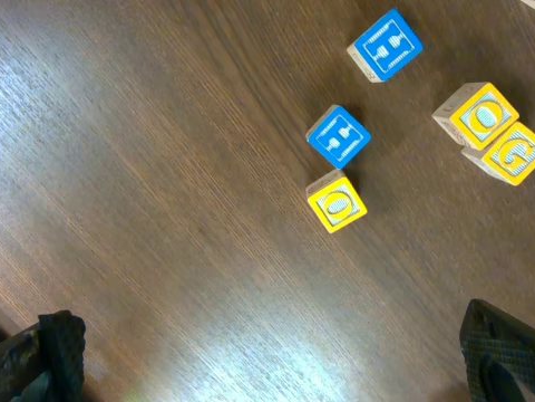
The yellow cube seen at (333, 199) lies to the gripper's right.
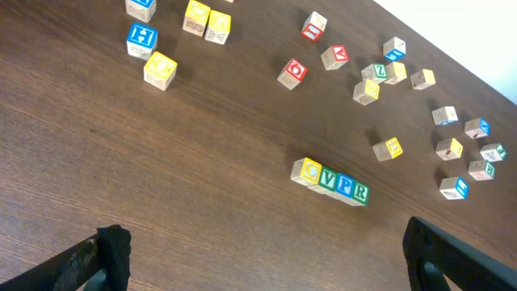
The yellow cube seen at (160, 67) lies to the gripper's left.
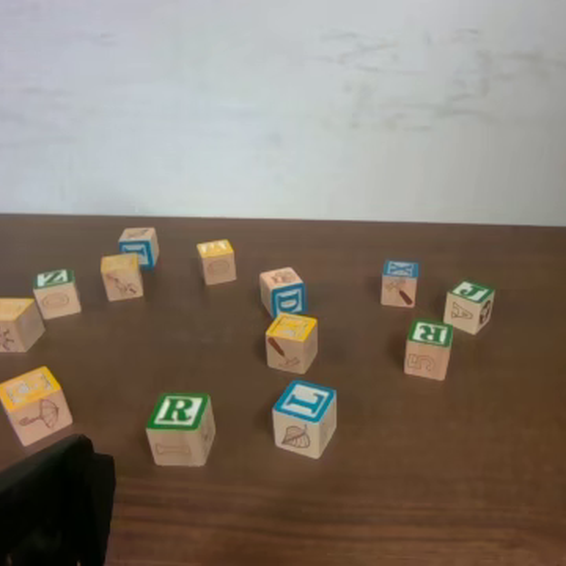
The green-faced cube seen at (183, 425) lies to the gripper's left.
